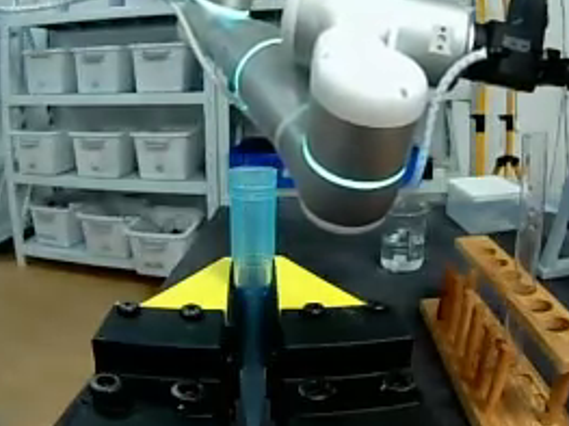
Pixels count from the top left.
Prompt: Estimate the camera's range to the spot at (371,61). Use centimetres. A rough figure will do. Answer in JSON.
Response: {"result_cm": 35}

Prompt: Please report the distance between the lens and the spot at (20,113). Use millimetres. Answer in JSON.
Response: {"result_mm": 2489}

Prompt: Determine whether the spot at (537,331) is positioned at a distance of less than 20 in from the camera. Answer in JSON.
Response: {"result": true}

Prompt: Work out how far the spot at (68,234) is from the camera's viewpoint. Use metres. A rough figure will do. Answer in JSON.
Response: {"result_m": 2.27}

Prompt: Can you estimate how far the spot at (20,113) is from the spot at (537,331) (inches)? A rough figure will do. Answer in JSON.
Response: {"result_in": 116}

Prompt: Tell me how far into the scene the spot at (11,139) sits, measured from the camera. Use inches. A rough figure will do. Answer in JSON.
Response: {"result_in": 83}

